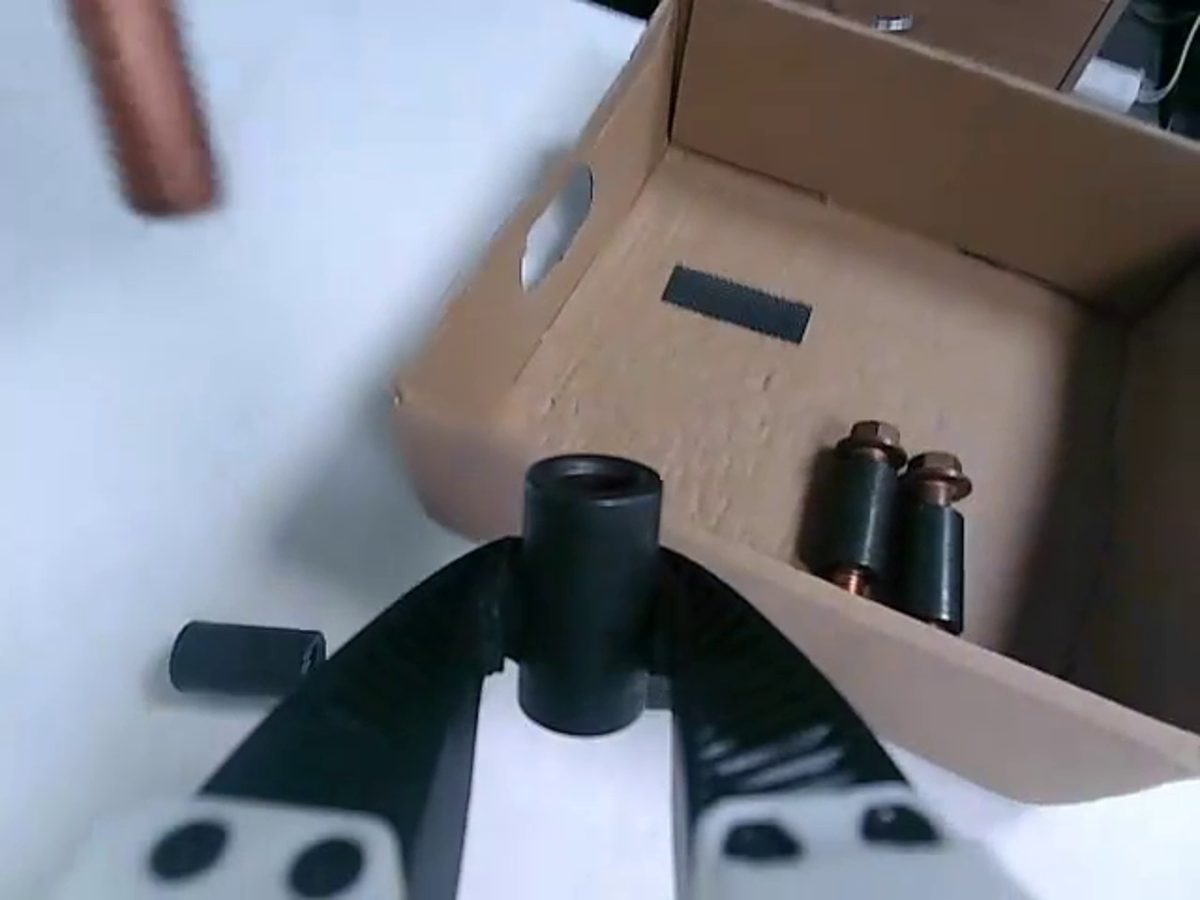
Input: Before I go further, how long is the sleeve at column 591, row 565?
Options: 9.7 centimetres | 4.4 centimetres | 21.3 centimetres
Output: 4.4 centimetres
Input: Estimate the sleeve at column 591, row 565's real width, not how big it looks in the image.
Output: 2.0 centimetres.
Input: Let me know the depth of the sleeve at column 591, row 565.
Options: 12.4 centimetres | 6.8 centimetres
Output: 12.4 centimetres
Input: What's the camera's distance to the cardboard box at column 882, row 132?
Options: 28.3 centimetres | 10.9 centimetres | 6.8 centimetres | 17.6 centimetres
Output: 28.3 centimetres
